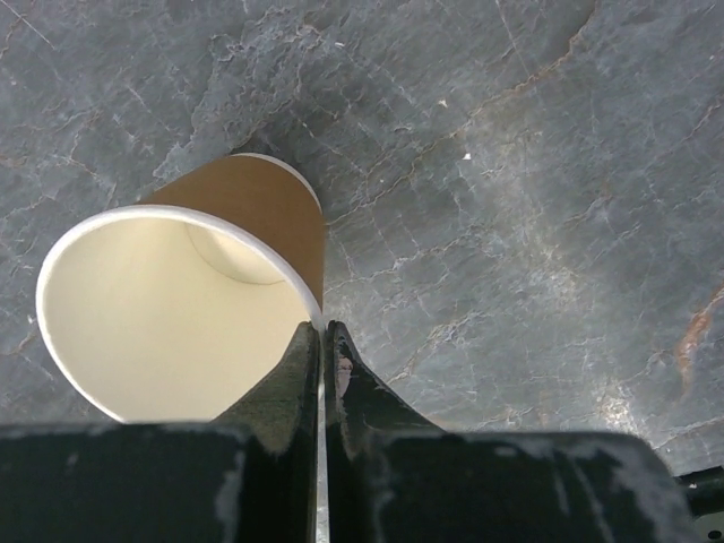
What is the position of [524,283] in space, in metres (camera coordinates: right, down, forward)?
(0.072, 0.005, 0.225)

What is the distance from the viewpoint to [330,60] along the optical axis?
0.196 metres

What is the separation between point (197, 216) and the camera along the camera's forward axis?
4.62 inches

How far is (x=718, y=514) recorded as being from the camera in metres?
0.254

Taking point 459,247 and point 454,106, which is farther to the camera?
point 459,247

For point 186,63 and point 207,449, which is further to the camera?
point 186,63

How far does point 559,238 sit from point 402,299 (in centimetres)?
7.3

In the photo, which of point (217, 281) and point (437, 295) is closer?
point (217, 281)

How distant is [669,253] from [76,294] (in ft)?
0.750

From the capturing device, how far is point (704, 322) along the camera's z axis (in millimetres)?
225

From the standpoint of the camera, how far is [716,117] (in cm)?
19.4

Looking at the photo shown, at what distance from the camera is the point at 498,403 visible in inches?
9.80

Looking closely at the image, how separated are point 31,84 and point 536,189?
227 millimetres

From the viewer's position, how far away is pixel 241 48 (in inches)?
7.76

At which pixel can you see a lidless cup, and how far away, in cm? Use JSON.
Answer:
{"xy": [180, 304], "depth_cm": 18.6}

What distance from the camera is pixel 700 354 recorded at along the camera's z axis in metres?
0.230

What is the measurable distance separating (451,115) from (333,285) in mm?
92

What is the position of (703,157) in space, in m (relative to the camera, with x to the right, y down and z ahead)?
(0.133, -0.045, 0.200)
